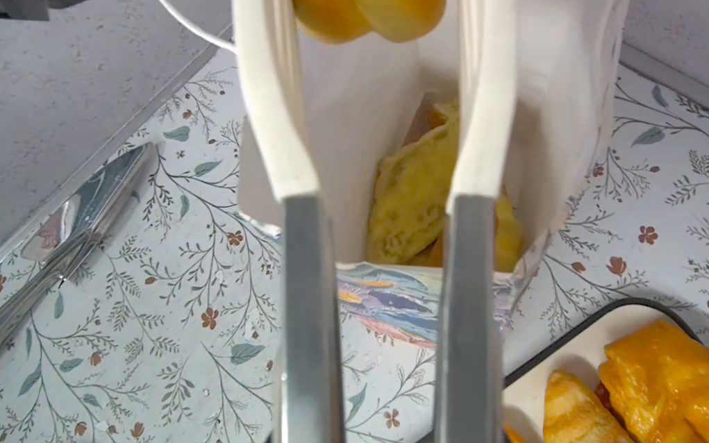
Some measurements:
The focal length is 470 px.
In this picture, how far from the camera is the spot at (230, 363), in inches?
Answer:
Around 17.9 in.
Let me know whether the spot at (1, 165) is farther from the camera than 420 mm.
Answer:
Yes.
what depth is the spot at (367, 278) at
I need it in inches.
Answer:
Around 8.6 in.
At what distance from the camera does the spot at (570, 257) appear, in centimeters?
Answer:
Around 41.4 cm.
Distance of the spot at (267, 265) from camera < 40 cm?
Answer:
No.
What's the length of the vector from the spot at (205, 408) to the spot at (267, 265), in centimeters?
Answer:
Around 12.9 cm.
